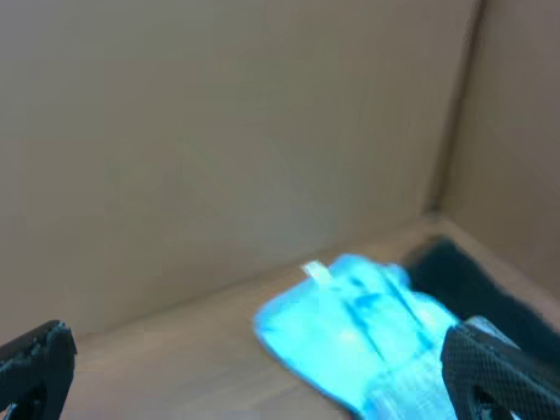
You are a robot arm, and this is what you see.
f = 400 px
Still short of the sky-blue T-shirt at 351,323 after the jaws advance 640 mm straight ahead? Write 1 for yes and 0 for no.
0
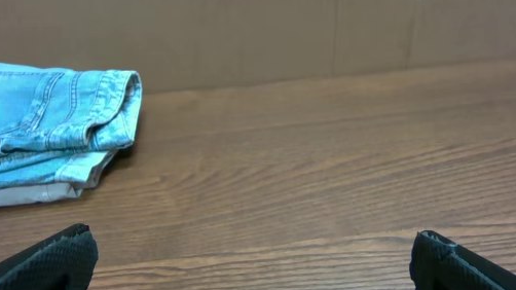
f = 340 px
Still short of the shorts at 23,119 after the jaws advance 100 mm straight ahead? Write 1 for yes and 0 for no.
1
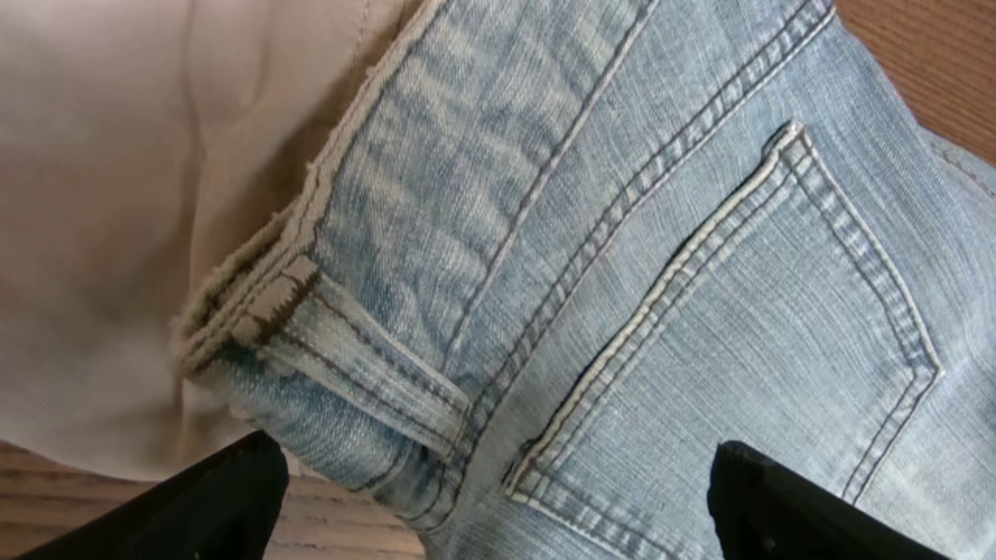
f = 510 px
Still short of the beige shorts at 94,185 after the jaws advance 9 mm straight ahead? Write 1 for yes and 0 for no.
1
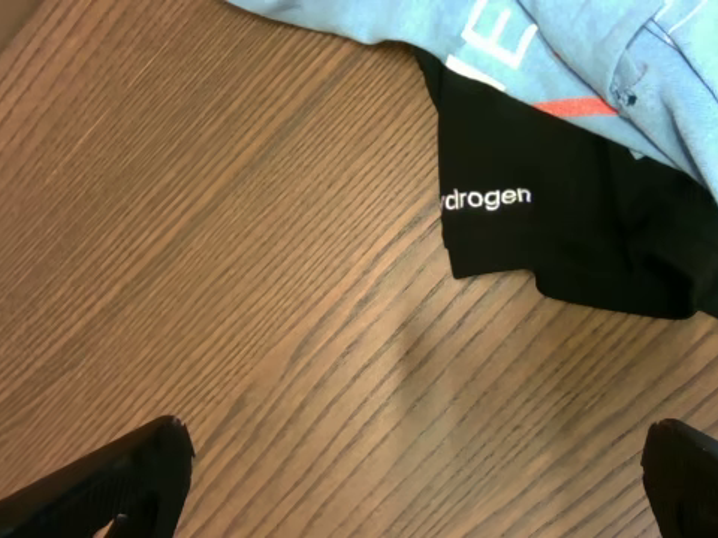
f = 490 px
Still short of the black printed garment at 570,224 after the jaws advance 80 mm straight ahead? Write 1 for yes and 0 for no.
1
